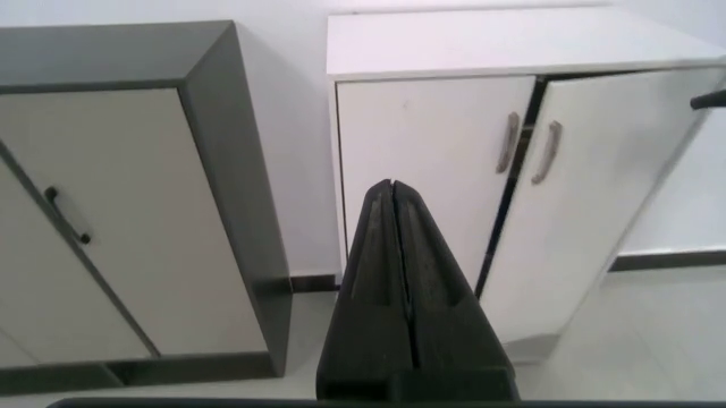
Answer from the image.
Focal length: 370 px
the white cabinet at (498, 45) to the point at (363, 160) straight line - 0.26 meters
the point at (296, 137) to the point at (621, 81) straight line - 0.61 meters
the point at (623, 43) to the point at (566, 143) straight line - 0.17 meters
